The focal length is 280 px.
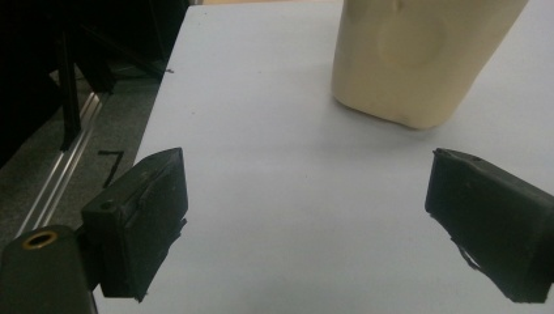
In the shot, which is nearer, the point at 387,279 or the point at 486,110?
the point at 387,279

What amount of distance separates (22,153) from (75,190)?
0.981ft

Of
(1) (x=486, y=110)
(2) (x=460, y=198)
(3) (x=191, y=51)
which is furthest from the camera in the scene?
(3) (x=191, y=51)

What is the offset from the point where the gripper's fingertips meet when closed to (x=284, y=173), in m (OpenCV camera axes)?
(-0.006, 0.008, 0.062)

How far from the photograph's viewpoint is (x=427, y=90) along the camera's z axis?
0.160 m

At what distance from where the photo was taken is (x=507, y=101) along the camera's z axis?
0.213 metres

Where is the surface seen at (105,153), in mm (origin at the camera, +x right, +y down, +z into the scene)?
(-632, -13, 1036)

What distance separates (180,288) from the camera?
13.2 cm

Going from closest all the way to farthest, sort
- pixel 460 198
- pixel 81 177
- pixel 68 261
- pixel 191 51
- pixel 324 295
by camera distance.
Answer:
pixel 68 261
pixel 460 198
pixel 324 295
pixel 191 51
pixel 81 177

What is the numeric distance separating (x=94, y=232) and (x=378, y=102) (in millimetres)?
167

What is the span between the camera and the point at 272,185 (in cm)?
16.8

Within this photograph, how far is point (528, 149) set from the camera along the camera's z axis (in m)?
0.183

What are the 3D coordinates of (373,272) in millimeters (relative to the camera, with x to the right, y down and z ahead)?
(46, 56, 136)

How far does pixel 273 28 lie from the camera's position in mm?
282

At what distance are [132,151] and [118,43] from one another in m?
0.463

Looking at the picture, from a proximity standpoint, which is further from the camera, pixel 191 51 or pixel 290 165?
pixel 191 51

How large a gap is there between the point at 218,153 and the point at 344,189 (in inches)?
3.20

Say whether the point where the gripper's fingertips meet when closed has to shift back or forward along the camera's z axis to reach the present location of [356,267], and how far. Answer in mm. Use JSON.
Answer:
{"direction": "forward", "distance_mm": 26}

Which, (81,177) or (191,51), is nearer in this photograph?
(191,51)

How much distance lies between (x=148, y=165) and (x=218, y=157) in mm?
98

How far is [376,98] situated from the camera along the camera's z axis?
17.9 cm

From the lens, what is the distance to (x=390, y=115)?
0.606 feet

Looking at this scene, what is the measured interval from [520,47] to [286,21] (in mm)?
219

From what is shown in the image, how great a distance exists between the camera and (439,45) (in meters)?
0.140

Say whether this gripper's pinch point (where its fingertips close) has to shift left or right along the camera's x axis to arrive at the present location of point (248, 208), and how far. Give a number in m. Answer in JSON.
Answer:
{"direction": "left", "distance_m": 0.026}

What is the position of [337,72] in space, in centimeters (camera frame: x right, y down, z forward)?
(4.0, -5.5, 18.5)

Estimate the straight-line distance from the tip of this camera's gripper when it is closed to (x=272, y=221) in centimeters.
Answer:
5.5
